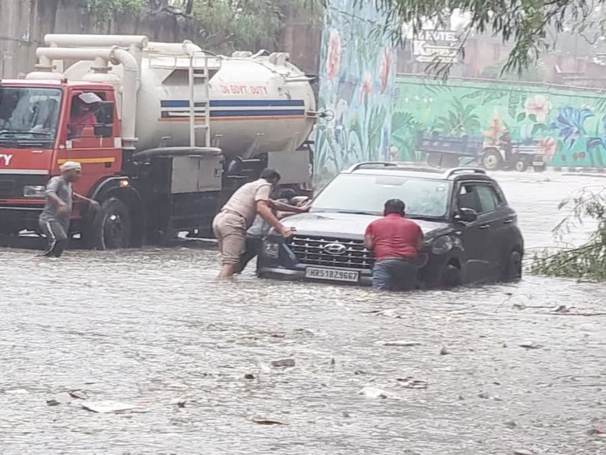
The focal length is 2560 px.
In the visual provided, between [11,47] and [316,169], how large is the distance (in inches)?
636

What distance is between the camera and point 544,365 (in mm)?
18989

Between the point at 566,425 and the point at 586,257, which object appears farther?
the point at 586,257

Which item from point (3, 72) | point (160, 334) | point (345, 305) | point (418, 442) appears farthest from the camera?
point (3, 72)

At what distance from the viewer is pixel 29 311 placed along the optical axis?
2218 cm

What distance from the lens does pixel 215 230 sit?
95.5 ft

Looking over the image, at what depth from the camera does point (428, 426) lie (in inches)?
562

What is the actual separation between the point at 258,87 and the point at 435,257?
13823mm

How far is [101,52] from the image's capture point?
118 feet

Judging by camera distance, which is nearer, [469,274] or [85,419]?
[85,419]

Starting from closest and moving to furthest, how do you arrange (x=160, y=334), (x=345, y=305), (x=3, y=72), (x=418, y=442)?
1. (x=418, y=442)
2. (x=160, y=334)
3. (x=345, y=305)
4. (x=3, y=72)

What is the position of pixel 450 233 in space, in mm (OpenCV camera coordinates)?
(1615, 66, 28005)

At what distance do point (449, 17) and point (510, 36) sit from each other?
93 cm

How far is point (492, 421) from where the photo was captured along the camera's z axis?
1468 centimetres

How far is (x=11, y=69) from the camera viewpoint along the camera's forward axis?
161ft

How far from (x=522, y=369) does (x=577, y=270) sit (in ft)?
51.2

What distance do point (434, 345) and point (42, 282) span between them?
7.34 m

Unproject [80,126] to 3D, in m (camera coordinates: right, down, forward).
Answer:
(-2.95, -1.34, 33.95)

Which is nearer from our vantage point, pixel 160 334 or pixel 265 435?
pixel 265 435

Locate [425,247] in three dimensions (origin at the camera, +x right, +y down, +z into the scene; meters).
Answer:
(1.31, 0.21, 27.30)

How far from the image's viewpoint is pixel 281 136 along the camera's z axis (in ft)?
138

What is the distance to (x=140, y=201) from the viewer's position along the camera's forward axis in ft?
119

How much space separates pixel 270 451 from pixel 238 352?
611cm
